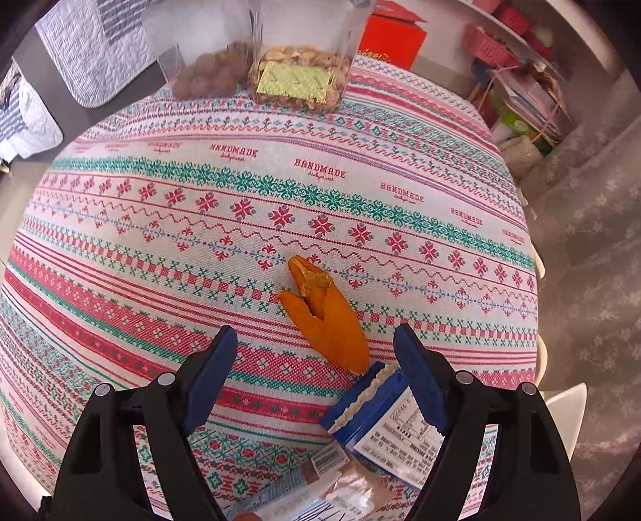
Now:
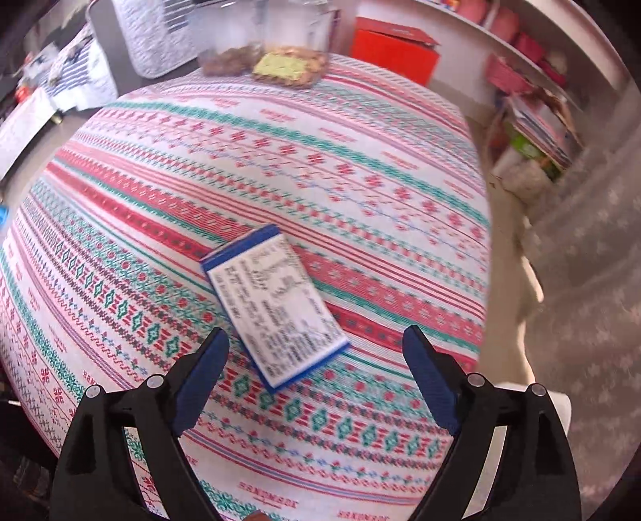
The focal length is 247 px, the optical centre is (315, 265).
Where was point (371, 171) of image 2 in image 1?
[451, 245]
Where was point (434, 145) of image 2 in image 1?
[485, 182]
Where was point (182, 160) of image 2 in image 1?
[214, 275]
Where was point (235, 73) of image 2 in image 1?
[224, 91]
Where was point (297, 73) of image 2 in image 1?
[323, 93]
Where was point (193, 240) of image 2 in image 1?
[297, 401]
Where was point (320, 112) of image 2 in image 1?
[375, 159]
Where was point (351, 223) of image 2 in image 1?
[450, 324]
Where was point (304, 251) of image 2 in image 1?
hidden
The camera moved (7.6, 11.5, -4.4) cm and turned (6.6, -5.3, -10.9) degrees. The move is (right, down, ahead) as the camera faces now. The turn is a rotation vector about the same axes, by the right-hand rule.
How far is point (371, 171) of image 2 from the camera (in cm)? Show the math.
Same point in image 1: (451, 245)
Lens distortion: too large to triangulate
Estimated depth ≈ 21.4 cm
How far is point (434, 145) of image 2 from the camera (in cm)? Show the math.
Same point in image 1: (485, 182)
Lens distortion: too large to triangulate
Estimated depth ≈ 24.5 cm
